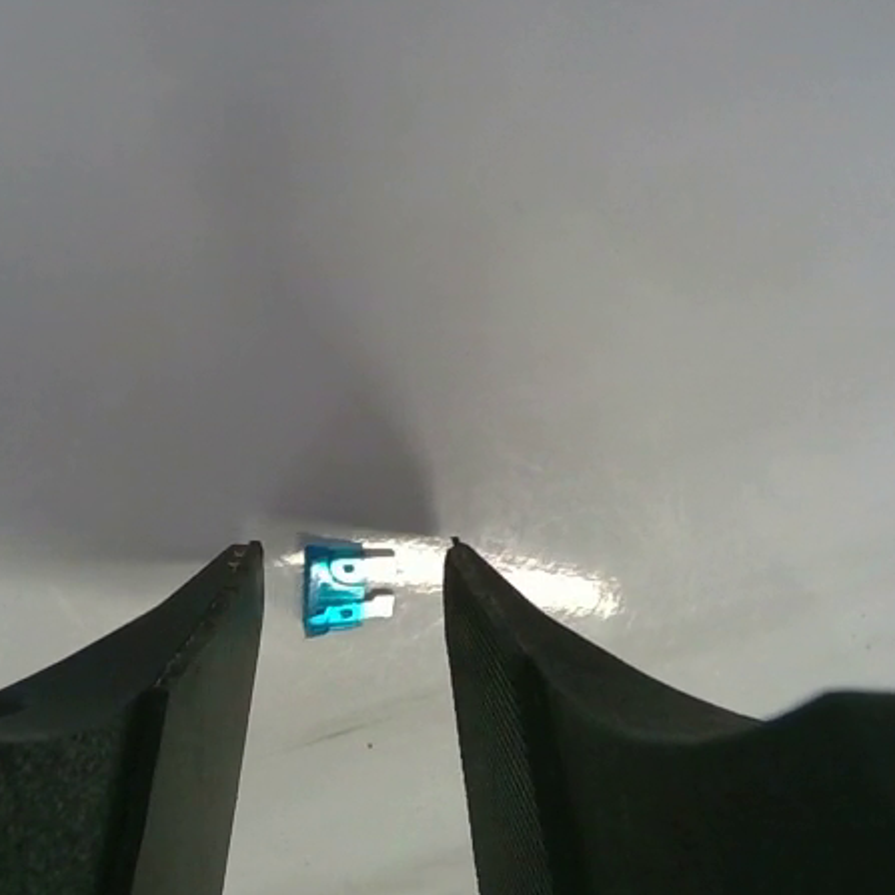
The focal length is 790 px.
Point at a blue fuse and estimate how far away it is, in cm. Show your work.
Pixel: (341, 569)
Edge pixels: (348, 543), (348, 629)
Size in pixels = 629 − 543 = 86 px
Real size ≈ 1.8 cm
Depth = focal length × real size ÷ size in pixels = 790 × 1.8 ÷ 86 = 16.5 cm
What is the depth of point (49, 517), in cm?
14.9
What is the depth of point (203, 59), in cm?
12.5
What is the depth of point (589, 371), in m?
0.15
